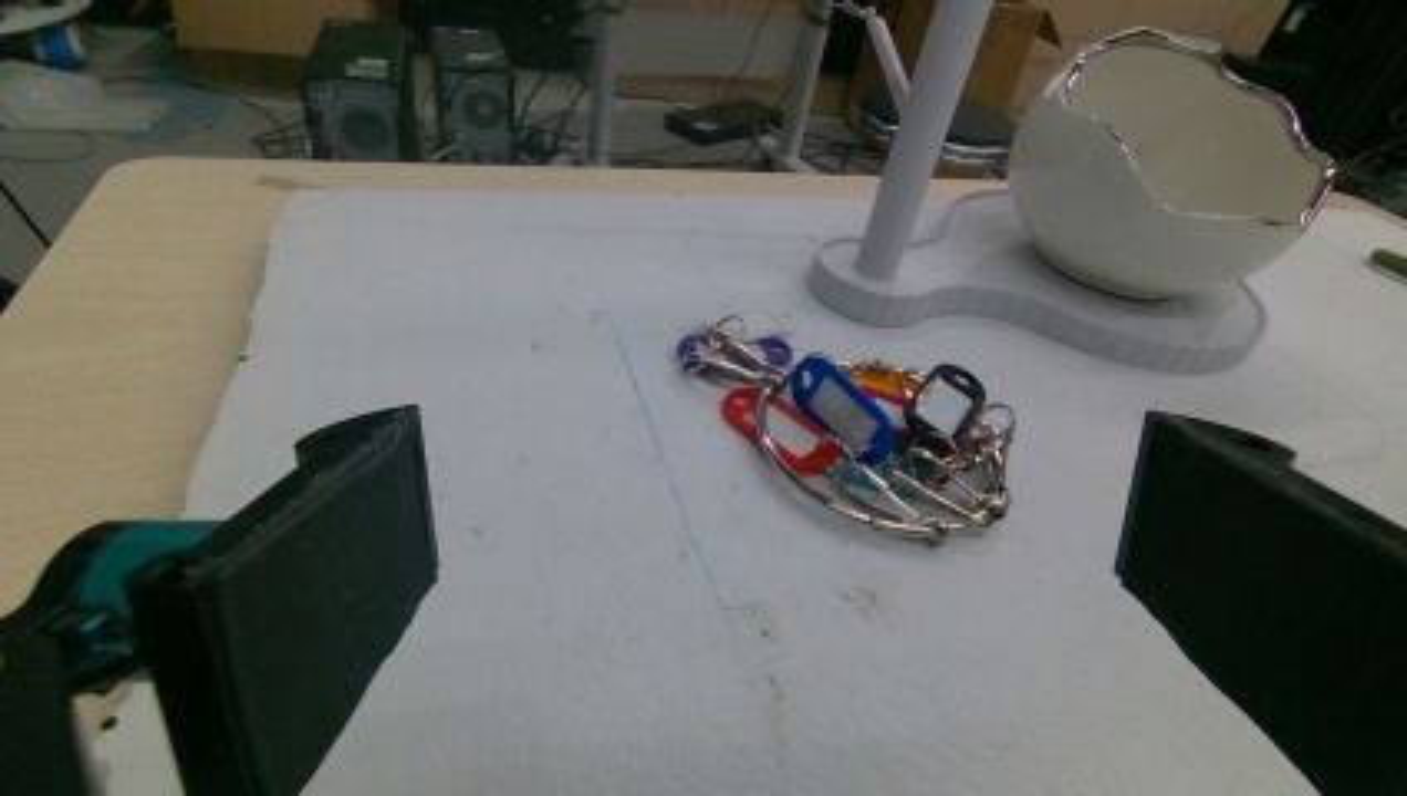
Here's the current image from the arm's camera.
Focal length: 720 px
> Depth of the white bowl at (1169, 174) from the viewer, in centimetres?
Estimated at 38.9 cm.
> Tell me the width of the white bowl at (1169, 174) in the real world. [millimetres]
I'd say 124 mm.
